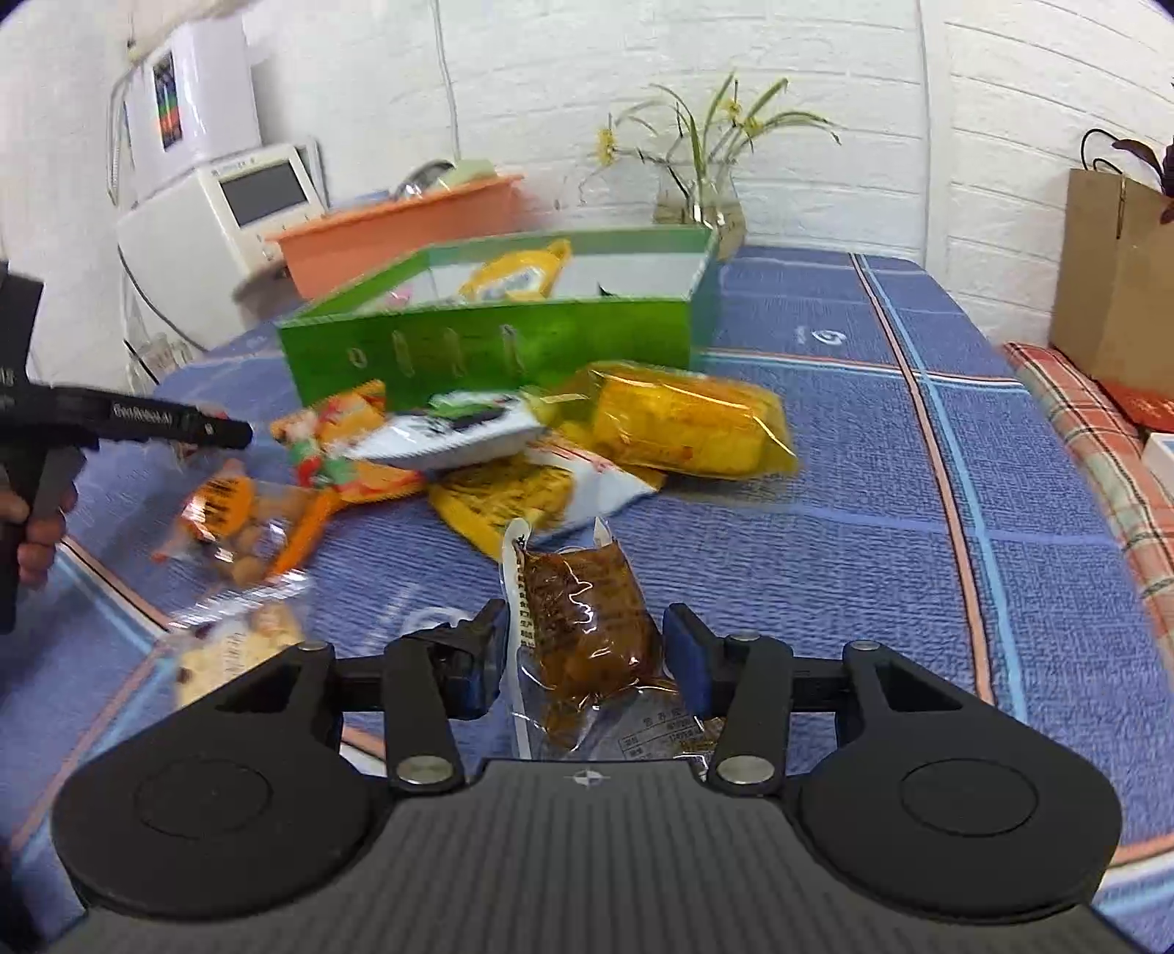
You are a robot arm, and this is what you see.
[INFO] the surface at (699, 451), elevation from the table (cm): 2.6
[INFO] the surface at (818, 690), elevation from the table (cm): 6.6
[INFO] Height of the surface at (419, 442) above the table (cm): 4.5
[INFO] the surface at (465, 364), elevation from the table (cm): 3.5
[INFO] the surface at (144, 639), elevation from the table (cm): 0.0
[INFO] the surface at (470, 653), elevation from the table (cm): 6.9
